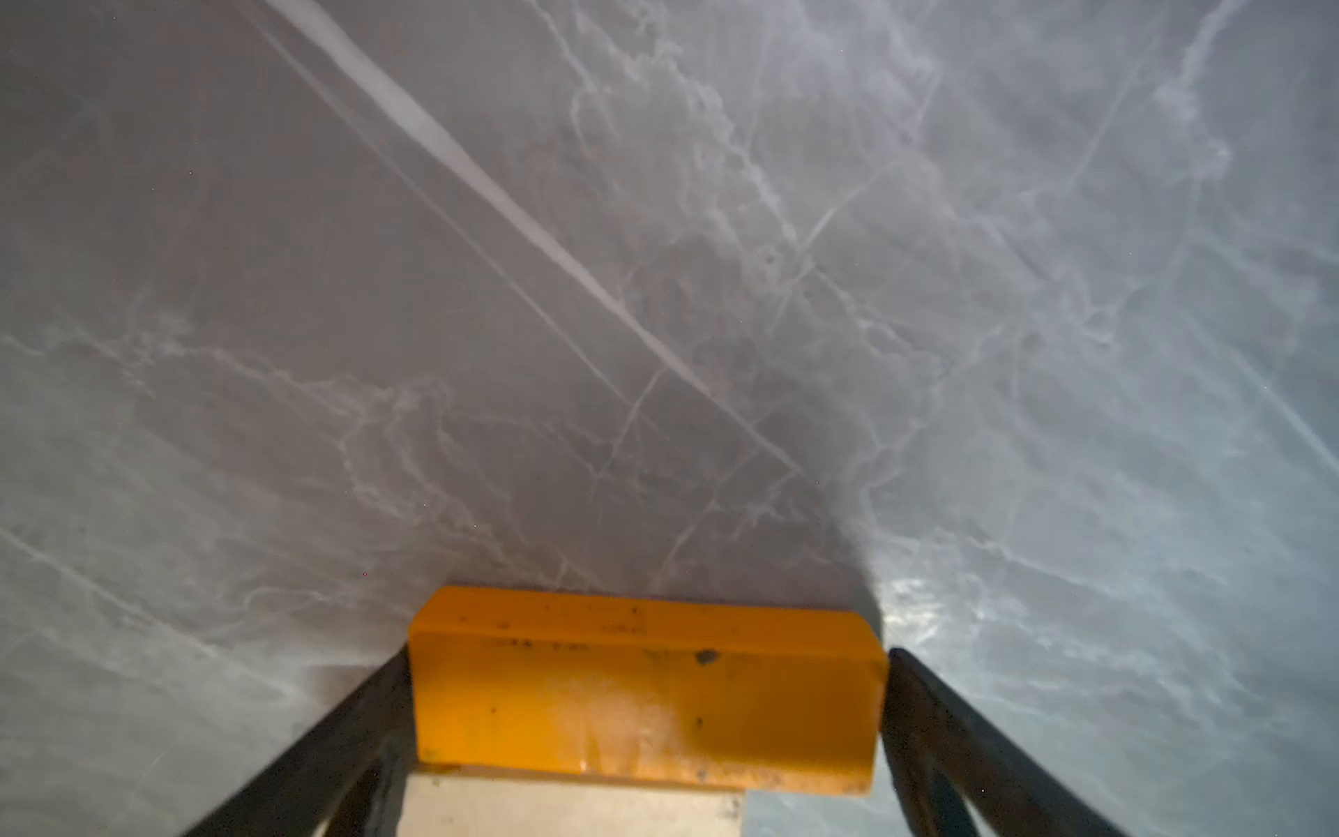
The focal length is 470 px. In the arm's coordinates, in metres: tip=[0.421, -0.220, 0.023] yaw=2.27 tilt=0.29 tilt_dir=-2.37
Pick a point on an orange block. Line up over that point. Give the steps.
Orange block: pixel (644, 697)
Where the gripper would land: (655, 677)
Error right in the image ≈ -0.002 m
Error up in the image ≈ 0.004 m
Image right, in the arm's axes = (cos(yaw), sin(yaw)) = (cos(2.27), sin(2.27)) = (-0.644, 0.765)
Image up, in the arm's axes = (-sin(yaw), cos(yaw)) = (-0.765, -0.644)
Move = error right · image right + error up · image up = -0.002 · (-0.644, 0.765) + 0.004 · (-0.765, -0.644) = (-0.002, -0.004) m
Goal = tip + move = (0.421, -0.220) + (-0.002, -0.004) = (0.419, -0.224) m
Length of the move = √((-0.002)² + (-0.004)²) = 0.004 m
Lined up to begin with (within 0.02 m)? 0.004 < 0.02, so yes
